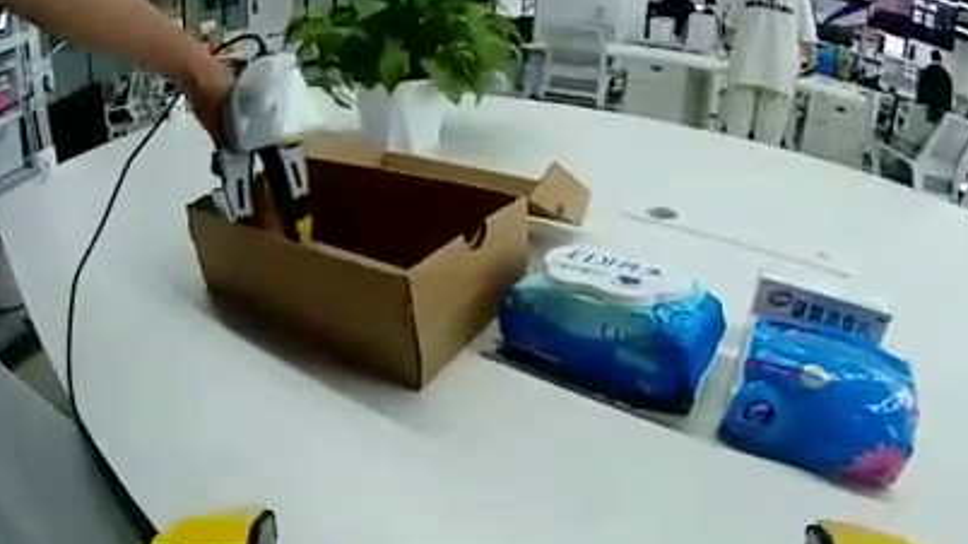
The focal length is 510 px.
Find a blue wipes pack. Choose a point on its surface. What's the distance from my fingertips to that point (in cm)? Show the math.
Where the fingertips would meet: at (584, 495), depth ≈ 12.8 cm
Blue wipes pack: at (620, 328), depth ≈ 32.8 cm
Forward = object depth - fingertip depth = 32.8 - 12.8 = 20.0 cm
Right of the fingertips ≈ 4.0 cm
Down from the fingertips ≈ -2.9 cm
Total distance = sqrt(forward^2 + right^2 + down^2) = sqrt(20.0^2 + 4.0^2 + (-2.9)^2) = 20.6 cm
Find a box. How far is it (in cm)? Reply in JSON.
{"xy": [384, 210], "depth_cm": 47.9}
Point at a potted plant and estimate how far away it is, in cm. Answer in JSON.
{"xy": [415, 46], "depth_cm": 69.1}
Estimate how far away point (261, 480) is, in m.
0.256
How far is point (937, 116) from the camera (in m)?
2.097
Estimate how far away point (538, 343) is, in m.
0.357
